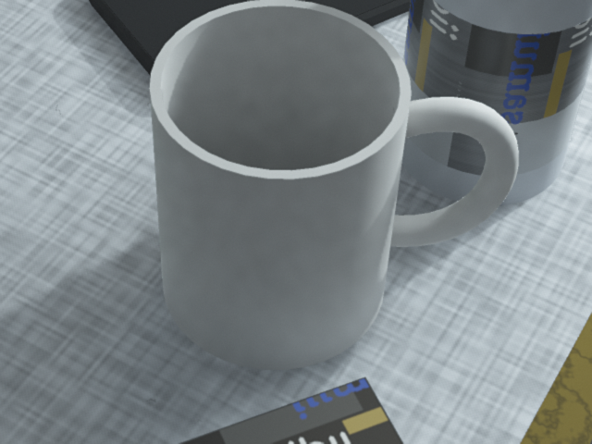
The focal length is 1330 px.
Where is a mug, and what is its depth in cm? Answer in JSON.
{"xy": [301, 229], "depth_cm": 35.8}
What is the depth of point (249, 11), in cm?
38.7
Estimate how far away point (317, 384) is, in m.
0.40
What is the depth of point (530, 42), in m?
0.40
